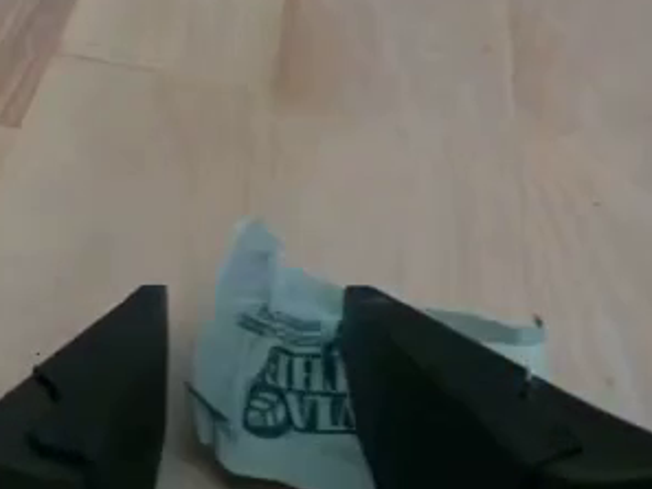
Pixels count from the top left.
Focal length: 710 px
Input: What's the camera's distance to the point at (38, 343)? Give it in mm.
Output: It's about 105 mm away.
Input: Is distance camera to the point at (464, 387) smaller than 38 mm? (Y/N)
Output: N
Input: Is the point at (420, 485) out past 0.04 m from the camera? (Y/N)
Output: Y
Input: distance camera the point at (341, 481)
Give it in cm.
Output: I'd say 10.3 cm.
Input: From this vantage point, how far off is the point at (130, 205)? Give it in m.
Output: About 0.121 m.
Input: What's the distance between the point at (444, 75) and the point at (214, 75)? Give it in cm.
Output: About 4.8 cm.
